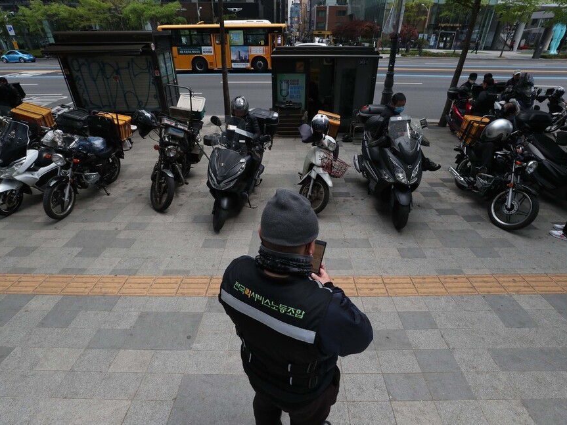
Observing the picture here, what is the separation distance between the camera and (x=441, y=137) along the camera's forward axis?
9568 millimetres

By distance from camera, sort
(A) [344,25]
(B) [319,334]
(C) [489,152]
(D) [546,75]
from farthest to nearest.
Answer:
(A) [344,25] > (D) [546,75] > (C) [489,152] > (B) [319,334]

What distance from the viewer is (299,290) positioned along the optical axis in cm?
138

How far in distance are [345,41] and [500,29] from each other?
19.6 m

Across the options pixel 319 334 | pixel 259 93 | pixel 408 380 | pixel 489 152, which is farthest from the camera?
pixel 259 93

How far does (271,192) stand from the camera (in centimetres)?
622

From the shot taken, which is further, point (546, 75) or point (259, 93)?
point (546, 75)

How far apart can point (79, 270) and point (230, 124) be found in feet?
10.3

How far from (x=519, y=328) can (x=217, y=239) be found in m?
3.89

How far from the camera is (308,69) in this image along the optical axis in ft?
30.0

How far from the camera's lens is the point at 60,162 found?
16.9 feet

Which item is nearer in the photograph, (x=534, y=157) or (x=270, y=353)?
(x=270, y=353)

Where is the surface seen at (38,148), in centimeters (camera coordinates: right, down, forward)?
(-431, -112, 550)

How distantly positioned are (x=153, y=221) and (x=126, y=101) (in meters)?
6.75

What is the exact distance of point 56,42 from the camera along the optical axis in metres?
9.25

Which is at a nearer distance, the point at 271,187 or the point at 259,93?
the point at 271,187

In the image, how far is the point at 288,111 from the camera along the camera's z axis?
9.30 meters

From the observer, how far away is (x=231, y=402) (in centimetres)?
260

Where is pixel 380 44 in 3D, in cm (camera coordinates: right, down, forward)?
(1289, -2228, 4122)

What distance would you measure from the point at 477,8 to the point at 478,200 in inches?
244

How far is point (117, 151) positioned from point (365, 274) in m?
5.69

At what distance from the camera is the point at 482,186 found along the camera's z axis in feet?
17.4

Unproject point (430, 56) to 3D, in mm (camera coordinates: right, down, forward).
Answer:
(15527, -16555, 32921)
